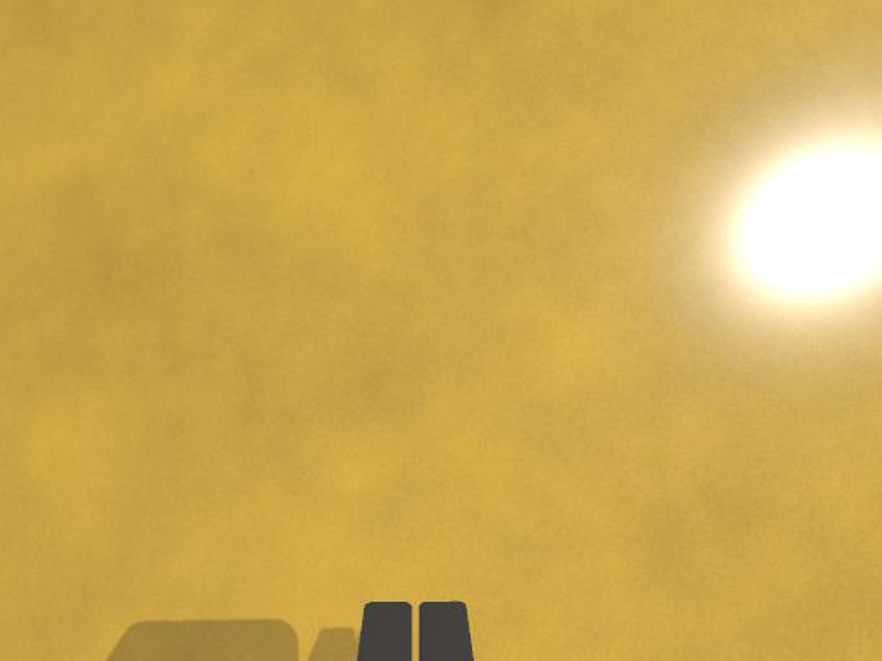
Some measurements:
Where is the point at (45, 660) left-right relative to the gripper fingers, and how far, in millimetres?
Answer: 96 mm to the left
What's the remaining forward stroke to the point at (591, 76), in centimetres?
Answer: 7.3 cm
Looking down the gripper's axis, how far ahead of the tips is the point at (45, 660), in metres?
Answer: 0.051 m
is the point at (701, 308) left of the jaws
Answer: no
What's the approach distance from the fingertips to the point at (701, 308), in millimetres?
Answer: 48 mm
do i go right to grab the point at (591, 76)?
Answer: yes
